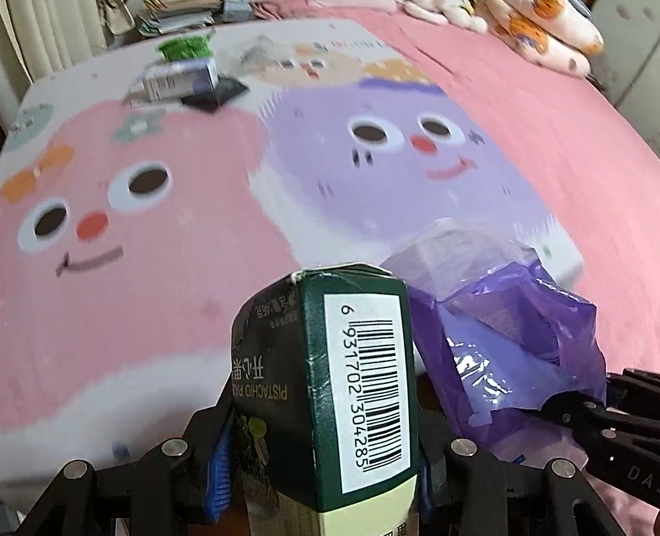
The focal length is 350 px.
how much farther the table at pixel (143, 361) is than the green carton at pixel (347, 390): 15.8 centimetres
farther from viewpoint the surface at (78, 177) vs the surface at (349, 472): The surface at (78, 177)
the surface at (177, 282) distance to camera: 26.4 centimetres
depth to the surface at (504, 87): 96.5 centimetres
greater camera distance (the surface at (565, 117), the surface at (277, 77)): The surface at (565, 117)
